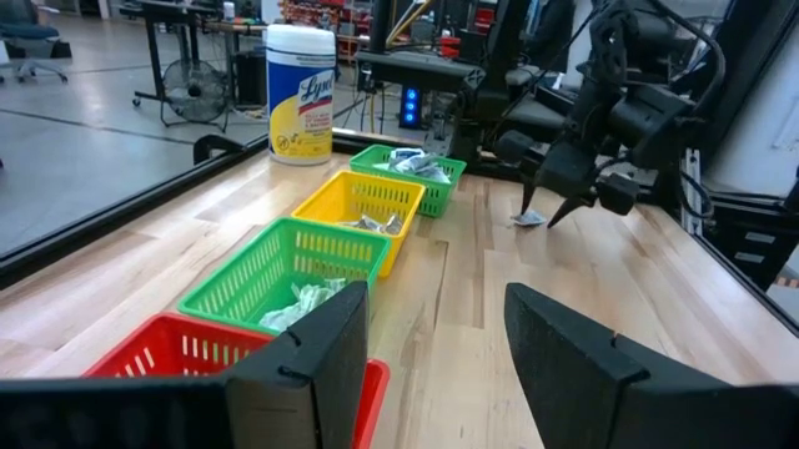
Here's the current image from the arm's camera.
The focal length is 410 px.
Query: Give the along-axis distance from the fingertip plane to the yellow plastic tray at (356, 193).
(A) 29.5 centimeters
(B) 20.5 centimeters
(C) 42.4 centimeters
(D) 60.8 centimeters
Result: (C) 42.4 centimeters
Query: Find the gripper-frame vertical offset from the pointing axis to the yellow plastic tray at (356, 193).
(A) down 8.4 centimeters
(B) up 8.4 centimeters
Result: (A) down 8.4 centimeters
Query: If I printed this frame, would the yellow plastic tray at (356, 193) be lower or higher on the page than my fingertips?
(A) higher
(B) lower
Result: (A) higher
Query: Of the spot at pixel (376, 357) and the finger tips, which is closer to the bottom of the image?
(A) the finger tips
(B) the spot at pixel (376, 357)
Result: (B) the spot at pixel (376, 357)
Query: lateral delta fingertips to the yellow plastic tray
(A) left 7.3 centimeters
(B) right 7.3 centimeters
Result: (A) left 7.3 centimeters
